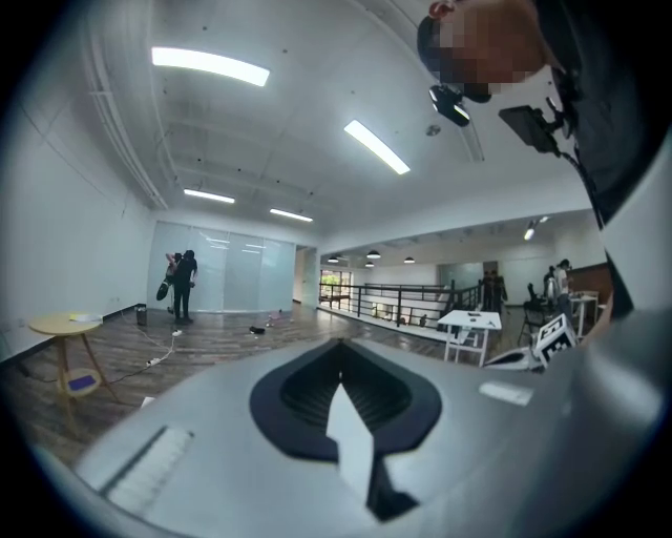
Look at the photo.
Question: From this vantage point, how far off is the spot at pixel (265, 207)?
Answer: 14.6 feet

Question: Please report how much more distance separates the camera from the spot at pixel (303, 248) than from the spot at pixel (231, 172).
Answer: 8.0 feet

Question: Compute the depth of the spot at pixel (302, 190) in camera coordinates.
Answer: 13.5 feet

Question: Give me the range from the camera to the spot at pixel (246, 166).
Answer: 9.8 feet

